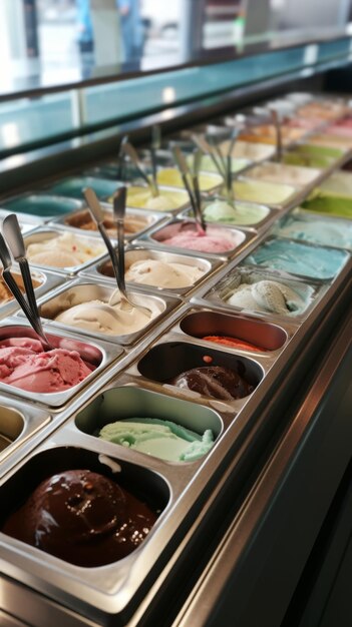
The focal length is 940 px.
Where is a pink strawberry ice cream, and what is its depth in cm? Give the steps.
Location: (199, 237)
Edge pixels: (153, 234), (242, 241)
Size in pixels = sqrt((242 - 153)^2 + (241 - 234)^2) = 89 px
Actual size: about 14.6 cm
Distance from the camera = focal length * actual size / size in pixels = 940 * 14.6 / 89 = 154.2 cm
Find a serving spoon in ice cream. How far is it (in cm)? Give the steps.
Location: (109, 245)
Edge pixels: (90, 187), (126, 304)
Size in pixels = sqrt((126 - 90)^2 + (304 - 187)^2) = 122 px
Actual size: about 18.0 cm
Distance from the camera = focal length * actual size / size in pixels = 940 * 18.0 / 122 = 138.7 cm
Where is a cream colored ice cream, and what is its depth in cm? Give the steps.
Location: (103, 314)
Edge pixels: (41, 311), (158, 315)
Size in pixels = sqrt((158 - 41)^2 + (315 - 311)^2) = 117 px
Actual size: about 15.9 cm
Distance from the camera = focal length * actual size / size in pixels = 940 * 15.9 / 117 = 127.7 cm
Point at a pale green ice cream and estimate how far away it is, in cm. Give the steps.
Location: (158, 439)
Edge pixels: (101, 429), (211, 447)
Size in pixels = sqrt((211 - 101)^2 + (447 - 429)^2) = 111 px
Actual size: about 12.8 cm
Distance from the camera = focal length * actual size / size in pixels = 940 * 12.8 / 111 = 108.4 cm
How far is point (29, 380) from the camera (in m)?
1.120
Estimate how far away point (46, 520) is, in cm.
93.9
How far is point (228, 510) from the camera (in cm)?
98.9
